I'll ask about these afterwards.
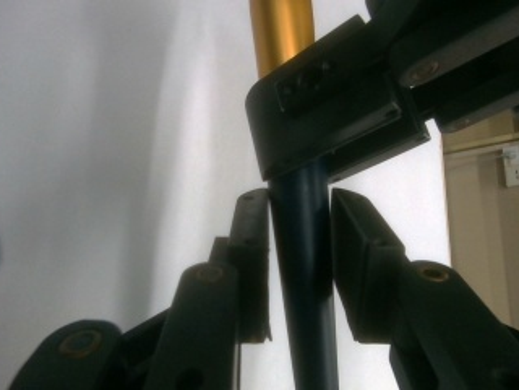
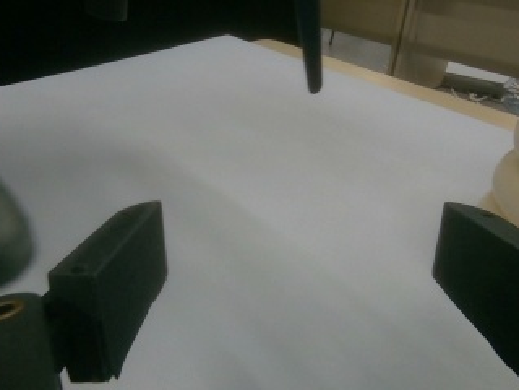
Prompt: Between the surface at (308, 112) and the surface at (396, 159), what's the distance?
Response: 12.1 cm

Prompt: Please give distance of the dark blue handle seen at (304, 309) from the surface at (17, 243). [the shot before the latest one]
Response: 8.3 cm

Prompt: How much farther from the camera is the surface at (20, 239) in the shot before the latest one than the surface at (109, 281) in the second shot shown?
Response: 3.4 cm

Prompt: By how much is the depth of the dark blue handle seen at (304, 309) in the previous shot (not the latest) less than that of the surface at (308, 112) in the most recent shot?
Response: 31.7 cm

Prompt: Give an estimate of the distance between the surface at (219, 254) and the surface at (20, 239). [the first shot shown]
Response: 6.6 cm

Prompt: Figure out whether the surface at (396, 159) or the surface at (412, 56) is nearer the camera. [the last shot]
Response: the surface at (396, 159)

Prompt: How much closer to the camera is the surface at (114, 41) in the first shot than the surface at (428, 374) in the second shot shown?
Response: 5.1 cm

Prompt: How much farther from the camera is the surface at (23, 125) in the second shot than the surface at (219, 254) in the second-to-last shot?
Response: 30.8 cm

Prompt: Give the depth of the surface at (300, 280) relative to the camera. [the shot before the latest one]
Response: 8.6 cm

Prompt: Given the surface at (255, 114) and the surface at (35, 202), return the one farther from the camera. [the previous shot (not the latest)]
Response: the surface at (35, 202)

